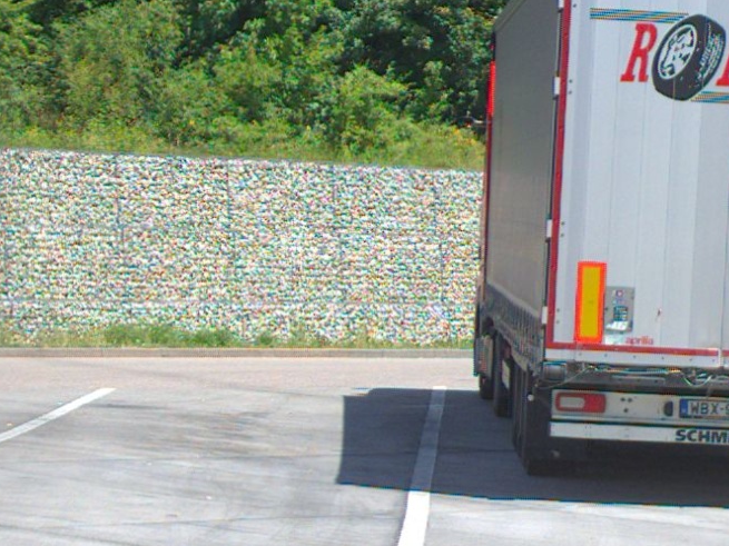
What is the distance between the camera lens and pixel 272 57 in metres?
57.0

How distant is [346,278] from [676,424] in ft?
82.3

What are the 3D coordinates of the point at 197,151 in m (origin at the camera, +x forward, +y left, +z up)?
(54.45, 2.37, 1.72)

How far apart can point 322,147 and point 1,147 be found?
7537mm

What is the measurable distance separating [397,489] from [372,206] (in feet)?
91.4

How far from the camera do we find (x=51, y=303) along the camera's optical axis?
50490mm

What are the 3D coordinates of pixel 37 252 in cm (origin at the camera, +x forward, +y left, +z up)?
(5045, 431, 26)

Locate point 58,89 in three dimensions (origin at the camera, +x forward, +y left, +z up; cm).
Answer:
(5383, 430, 255)

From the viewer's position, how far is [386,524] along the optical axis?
24206 millimetres

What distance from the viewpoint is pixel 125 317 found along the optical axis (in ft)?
168

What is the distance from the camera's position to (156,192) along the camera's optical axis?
52.1 meters

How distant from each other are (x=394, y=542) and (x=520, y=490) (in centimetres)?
463

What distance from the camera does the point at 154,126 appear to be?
5412cm

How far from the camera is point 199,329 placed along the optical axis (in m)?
51.4

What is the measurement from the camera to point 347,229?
54297 mm

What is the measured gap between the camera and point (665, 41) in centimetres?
2655

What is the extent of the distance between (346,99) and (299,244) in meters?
5.08
